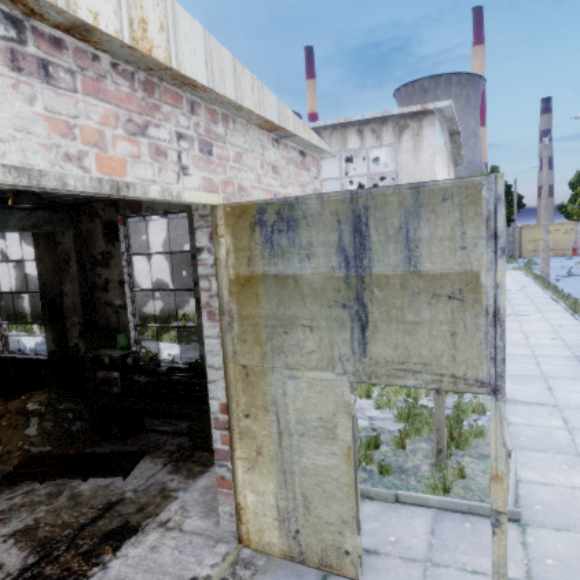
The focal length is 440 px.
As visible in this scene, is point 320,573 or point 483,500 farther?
point 483,500

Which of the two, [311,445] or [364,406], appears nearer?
[311,445]

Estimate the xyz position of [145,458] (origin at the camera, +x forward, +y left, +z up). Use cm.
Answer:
(741, 241, -281)

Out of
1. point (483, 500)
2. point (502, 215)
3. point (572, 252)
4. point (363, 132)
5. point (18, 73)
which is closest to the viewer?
point (18, 73)

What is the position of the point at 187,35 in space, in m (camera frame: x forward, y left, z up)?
(3.82, 0.88, 2.19)

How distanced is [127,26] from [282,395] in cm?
342

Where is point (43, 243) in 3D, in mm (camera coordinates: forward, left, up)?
(10281, 5643, 1058)

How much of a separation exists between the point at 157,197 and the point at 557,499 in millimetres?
6091

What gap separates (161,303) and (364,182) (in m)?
18.7

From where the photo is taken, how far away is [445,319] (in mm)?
3655

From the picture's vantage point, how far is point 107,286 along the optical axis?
9688 mm

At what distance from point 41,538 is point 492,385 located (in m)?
5.59

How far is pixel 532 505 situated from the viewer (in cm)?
555

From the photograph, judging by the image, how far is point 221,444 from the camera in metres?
5.02

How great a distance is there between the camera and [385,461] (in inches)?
273

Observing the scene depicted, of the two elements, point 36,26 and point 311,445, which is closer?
point 36,26

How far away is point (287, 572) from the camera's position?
4.74 m

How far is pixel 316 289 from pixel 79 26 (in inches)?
105

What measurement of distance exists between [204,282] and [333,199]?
68.6 inches

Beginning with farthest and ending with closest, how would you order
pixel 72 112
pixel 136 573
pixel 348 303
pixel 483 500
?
1. pixel 483 500
2. pixel 136 573
3. pixel 348 303
4. pixel 72 112

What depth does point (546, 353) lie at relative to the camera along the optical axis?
39.7 ft

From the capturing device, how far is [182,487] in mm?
6428

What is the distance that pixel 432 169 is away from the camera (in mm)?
16115
